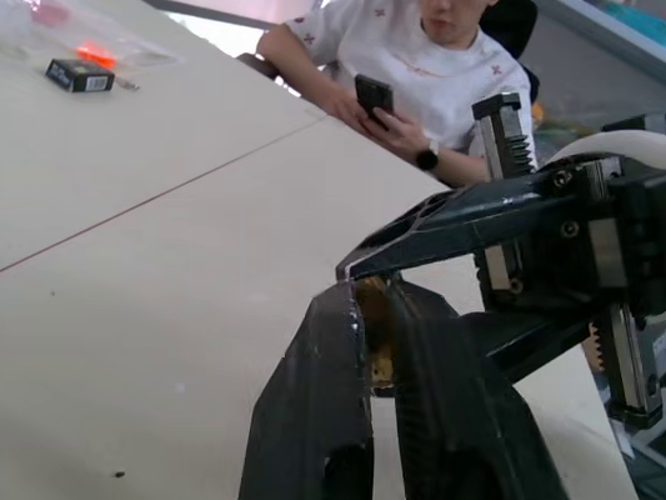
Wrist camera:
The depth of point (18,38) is 405 millimeters.
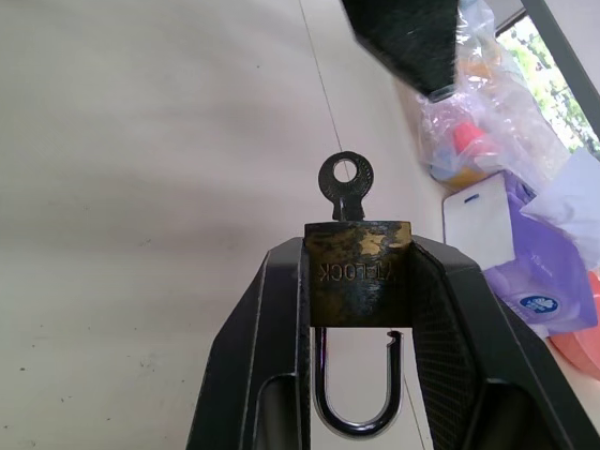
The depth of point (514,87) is 441 millimeters.
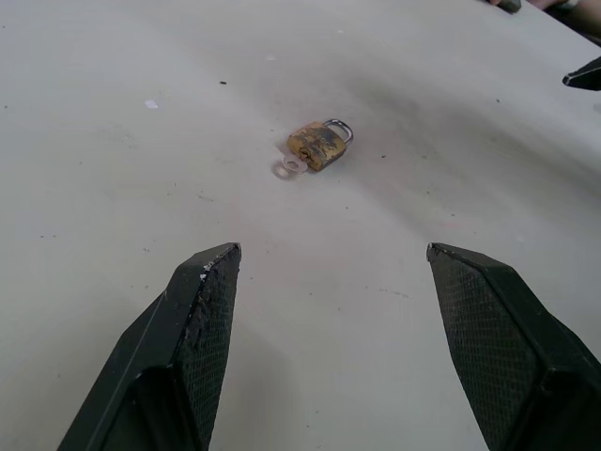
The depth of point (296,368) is 119 millimeters.
